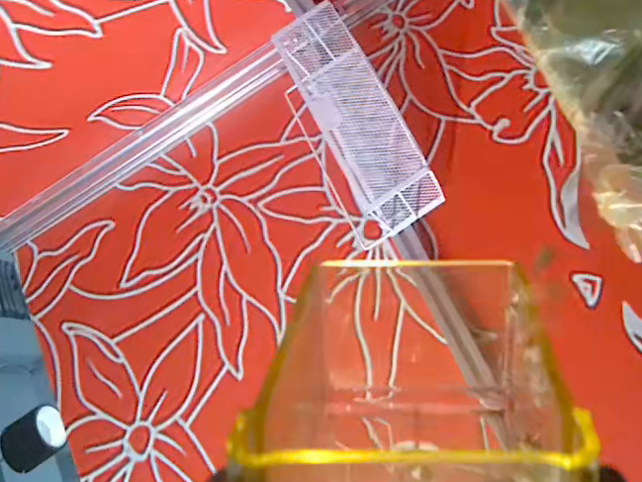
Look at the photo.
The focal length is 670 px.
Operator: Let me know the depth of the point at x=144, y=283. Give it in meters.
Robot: The depth is 0.921 m.
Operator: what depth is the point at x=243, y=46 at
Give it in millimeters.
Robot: Maybe 840 mm.
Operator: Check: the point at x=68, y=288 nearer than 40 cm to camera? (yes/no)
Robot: No.
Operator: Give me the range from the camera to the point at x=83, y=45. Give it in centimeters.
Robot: 72.0 cm.
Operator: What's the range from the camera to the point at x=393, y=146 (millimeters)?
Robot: Roughly 747 mm.
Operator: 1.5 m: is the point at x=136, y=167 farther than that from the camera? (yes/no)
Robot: No.
